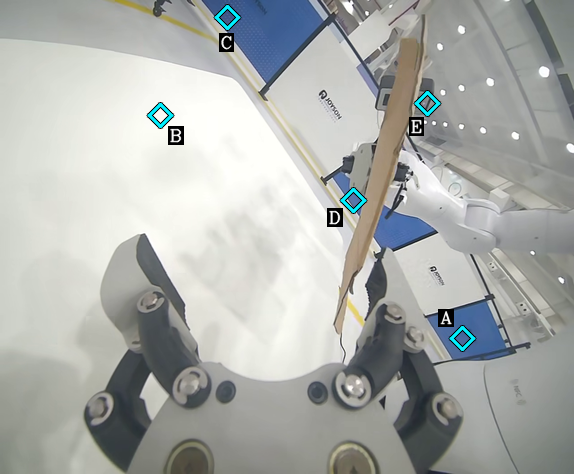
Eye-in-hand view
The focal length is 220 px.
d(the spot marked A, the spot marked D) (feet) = 9.2
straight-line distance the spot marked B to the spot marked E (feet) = 1.2
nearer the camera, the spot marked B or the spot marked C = spot marked B
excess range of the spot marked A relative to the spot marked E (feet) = 9.6
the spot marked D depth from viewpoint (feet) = 10.1
